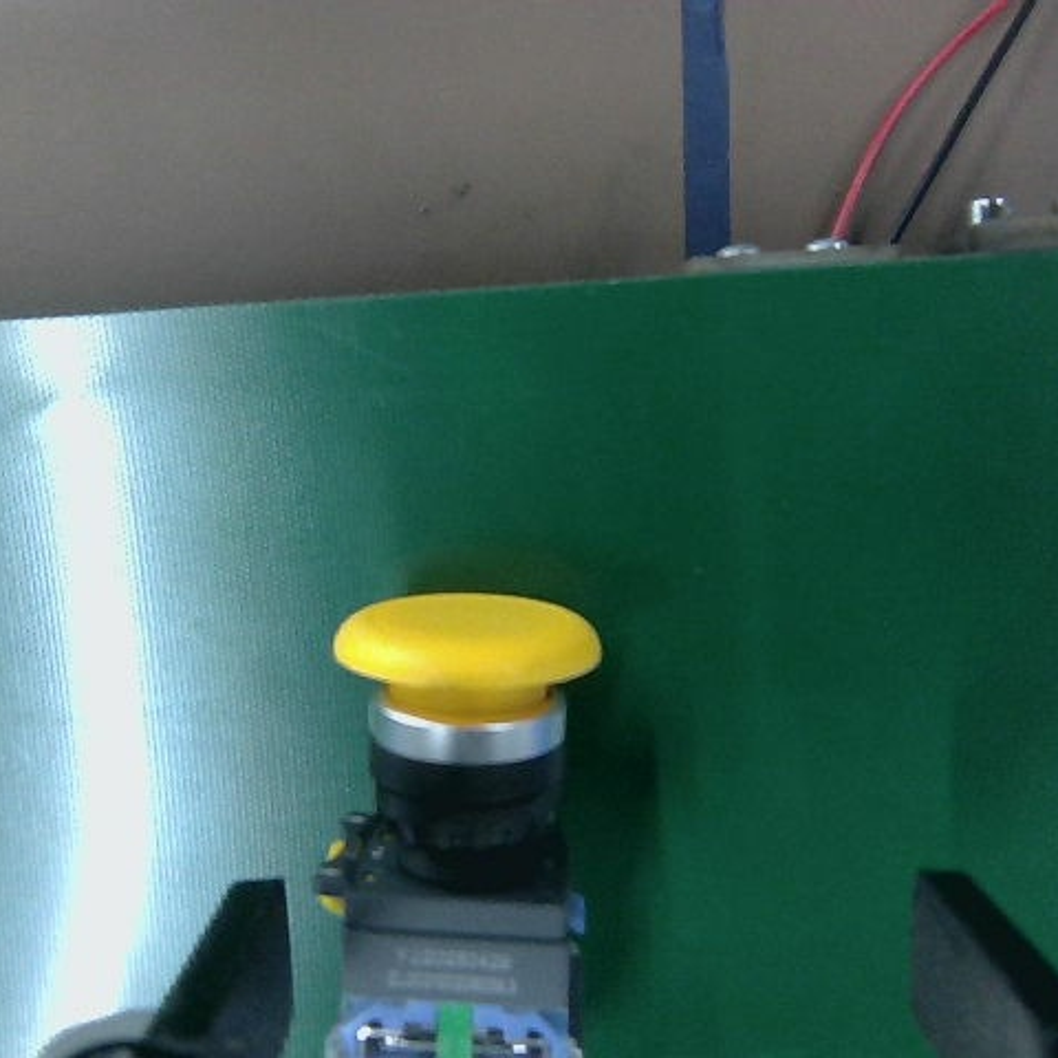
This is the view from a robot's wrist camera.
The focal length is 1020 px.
true length of the yellow-capped button at pixel column 457, row 660 ... 4 cm
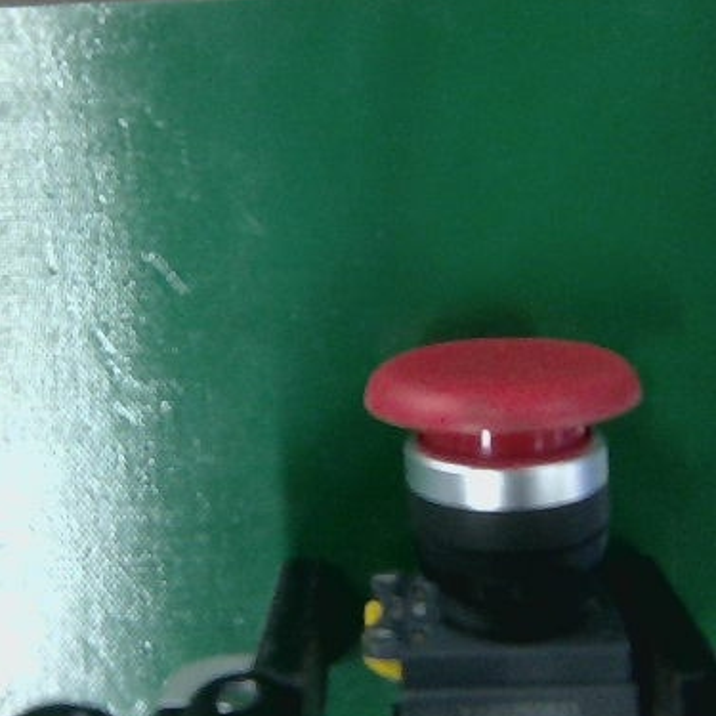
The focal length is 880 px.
true length of the red-capped button at pixel column 499, row 401 ... 4 cm
